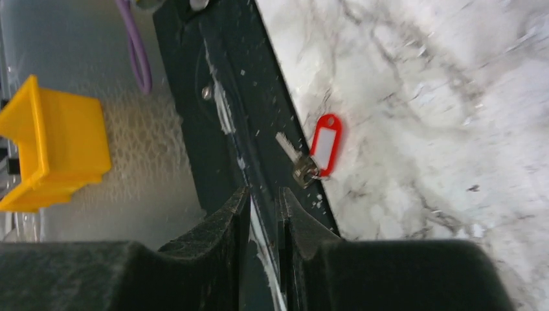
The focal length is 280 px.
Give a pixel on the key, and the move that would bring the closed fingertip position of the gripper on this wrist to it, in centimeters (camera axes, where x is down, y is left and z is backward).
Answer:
[298, 163], offset (-1.3, -2.5, -7.7)

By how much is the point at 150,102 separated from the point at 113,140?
0.086 m

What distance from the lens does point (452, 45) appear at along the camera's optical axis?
0.579ft

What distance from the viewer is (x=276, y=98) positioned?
24.2 cm

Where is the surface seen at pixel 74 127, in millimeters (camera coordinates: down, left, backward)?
(-36, 244, -335)

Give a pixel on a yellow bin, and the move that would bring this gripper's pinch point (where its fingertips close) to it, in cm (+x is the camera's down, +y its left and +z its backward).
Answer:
(55, 143), offset (-3.4, 23.9, -15.8)

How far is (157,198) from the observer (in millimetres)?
312

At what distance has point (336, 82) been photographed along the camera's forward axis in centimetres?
21.4

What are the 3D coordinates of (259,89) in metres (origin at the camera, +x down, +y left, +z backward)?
(-0.061, 0.015, -0.251)

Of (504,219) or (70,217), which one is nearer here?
(504,219)

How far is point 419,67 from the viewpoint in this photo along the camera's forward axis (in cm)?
18.6

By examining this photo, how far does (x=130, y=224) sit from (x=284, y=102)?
0.244 metres

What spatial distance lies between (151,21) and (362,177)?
11.86 inches

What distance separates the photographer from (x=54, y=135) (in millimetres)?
311

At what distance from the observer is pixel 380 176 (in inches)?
7.71

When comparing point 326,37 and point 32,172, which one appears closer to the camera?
point 326,37

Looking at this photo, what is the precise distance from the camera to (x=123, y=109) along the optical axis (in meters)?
0.352

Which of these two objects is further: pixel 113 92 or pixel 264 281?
pixel 113 92

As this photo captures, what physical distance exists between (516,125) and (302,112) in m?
0.137
